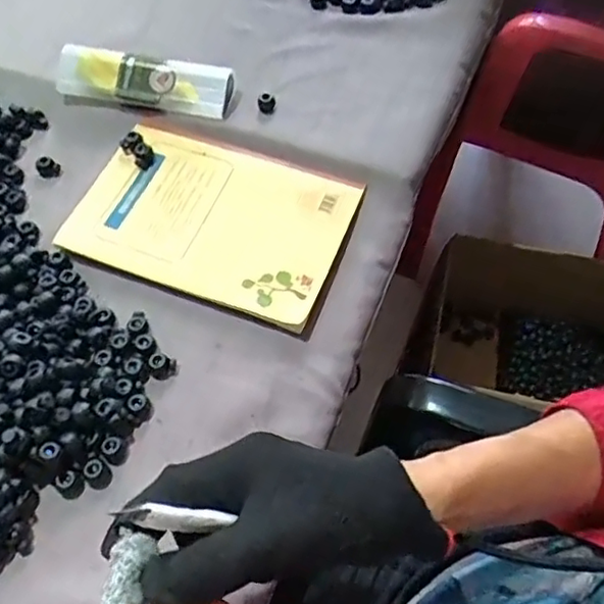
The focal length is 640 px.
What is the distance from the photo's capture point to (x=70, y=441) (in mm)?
407

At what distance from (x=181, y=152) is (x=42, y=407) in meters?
0.249

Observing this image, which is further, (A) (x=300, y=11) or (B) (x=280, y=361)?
(A) (x=300, y=11)

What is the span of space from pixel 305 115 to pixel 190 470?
1.202 ft

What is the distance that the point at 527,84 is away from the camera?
75.9cm

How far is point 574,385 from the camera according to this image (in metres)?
1.013

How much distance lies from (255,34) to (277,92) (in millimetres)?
82

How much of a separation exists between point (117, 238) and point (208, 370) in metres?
0.135

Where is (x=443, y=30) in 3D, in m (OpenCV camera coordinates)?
(0.135, -0.260, 0.617)

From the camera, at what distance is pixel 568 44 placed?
0.677 meters

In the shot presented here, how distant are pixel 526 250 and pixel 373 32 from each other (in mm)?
437

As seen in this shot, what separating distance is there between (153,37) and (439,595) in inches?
21.69

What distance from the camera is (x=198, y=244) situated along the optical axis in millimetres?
503

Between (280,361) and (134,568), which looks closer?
(134,568)

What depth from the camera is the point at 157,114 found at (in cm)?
56.1

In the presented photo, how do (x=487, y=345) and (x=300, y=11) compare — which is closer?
(x=300, y=11)

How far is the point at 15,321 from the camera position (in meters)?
0.450

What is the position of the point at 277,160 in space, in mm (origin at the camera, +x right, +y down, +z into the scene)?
(-21, -119, 543)

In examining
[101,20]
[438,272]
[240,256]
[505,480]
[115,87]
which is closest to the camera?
[505,480]

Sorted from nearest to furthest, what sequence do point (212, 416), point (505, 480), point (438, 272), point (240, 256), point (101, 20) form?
point (505, 480), point (212, 416), point (240, 256), point (101, 20), point (438, 272)

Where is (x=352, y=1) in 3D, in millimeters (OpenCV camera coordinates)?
(50, -299, 642)

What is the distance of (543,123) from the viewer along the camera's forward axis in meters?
0.807

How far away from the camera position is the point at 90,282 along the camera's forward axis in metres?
0.492
